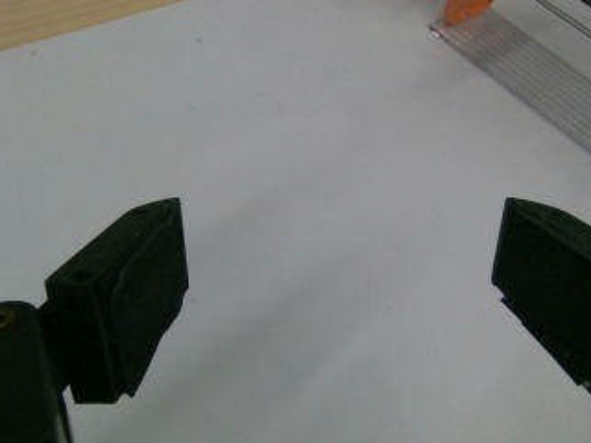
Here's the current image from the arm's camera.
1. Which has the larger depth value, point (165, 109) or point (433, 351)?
Point (165, 109)
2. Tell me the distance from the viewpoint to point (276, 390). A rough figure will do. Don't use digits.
Two hundred two millimetres
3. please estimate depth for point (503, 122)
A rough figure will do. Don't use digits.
Three hundred twenty-six millimetres
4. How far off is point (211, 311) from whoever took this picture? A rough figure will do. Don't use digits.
Two hundred seventeen millimetres
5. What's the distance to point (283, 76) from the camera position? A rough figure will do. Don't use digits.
Three hundred sixteen millimetres
